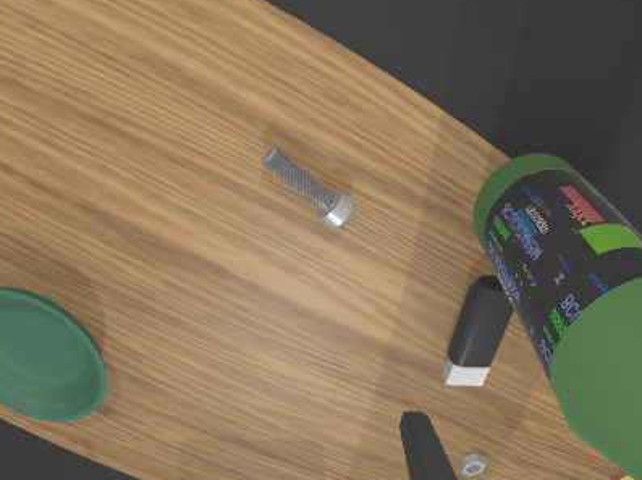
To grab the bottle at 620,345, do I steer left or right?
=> Right
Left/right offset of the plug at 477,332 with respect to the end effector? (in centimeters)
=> Right 11.5 cm
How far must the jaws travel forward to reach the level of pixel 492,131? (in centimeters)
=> Roughly 10.9 cm
